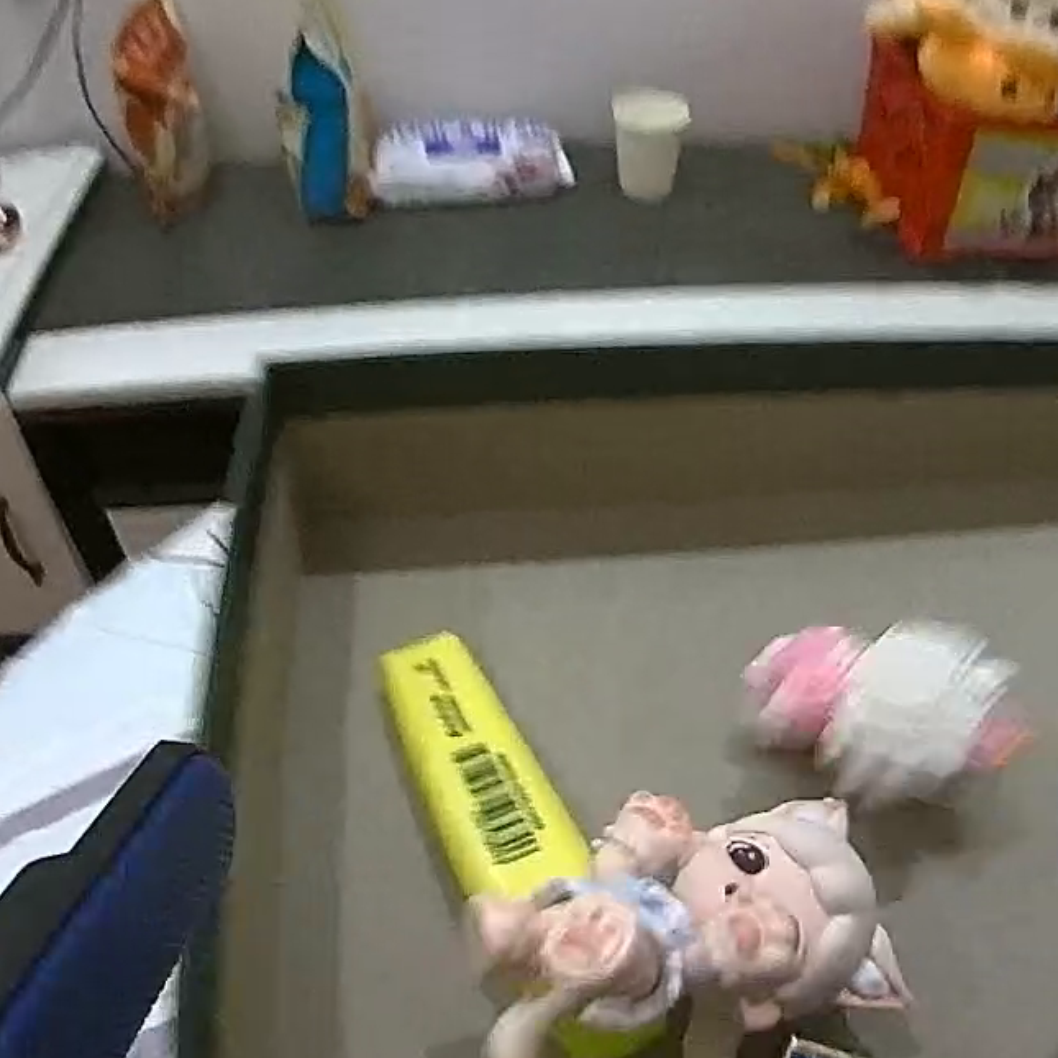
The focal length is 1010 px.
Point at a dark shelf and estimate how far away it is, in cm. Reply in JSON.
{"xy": [504, 235], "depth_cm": 91.5}
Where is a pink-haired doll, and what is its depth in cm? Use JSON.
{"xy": [717, 924], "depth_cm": 15.3}
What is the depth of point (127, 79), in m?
0.788
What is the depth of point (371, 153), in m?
0.946
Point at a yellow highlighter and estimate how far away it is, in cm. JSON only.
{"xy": [479, 776], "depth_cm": 19.4}
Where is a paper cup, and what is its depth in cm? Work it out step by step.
Location: (652, 145)
Endpoints: (649, 90), (657, 203)
Size in the image = √((657 − 649)² + (203 − 90)²) = 113 px
Physical size ≈ 11.3 cm
Distance from the camera = focal length × physical size ÷ size in the image = 1010 × 11.3 ÷ 113 = 101.0 cm
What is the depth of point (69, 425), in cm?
77.8
